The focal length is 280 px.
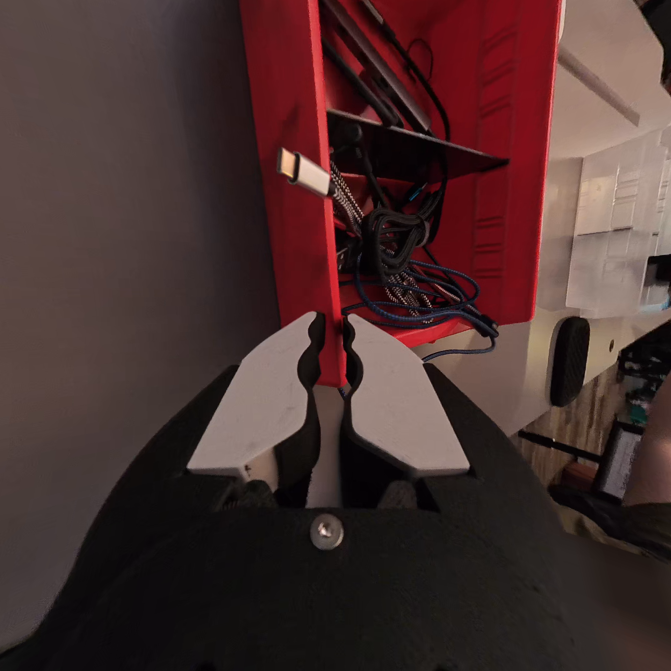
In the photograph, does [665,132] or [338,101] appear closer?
[338,101]

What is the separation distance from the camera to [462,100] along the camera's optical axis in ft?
0.844

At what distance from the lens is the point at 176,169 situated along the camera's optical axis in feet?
0.578

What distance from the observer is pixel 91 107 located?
0.495ft

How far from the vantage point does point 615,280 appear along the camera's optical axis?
0.483 metres

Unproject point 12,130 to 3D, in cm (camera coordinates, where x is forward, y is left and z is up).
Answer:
(13.7, 15.8, 10.0)

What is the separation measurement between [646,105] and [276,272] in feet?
3.280

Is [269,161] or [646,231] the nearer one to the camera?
[269,161]

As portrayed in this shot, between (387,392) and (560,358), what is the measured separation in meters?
0.635

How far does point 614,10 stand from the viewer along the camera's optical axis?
48.1cm

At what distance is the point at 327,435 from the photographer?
272 millimetres

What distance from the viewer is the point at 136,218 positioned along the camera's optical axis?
169 millimetres

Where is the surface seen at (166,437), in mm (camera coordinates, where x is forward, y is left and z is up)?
(71, 42, -26)

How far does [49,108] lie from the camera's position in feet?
0.468

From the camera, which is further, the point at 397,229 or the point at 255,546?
the point at 397,229

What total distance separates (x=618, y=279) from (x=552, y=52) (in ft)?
1.433

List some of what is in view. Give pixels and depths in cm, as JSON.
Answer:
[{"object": "red bin", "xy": [508, 181], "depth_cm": 24.4}]

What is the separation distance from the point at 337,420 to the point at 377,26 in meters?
0.341
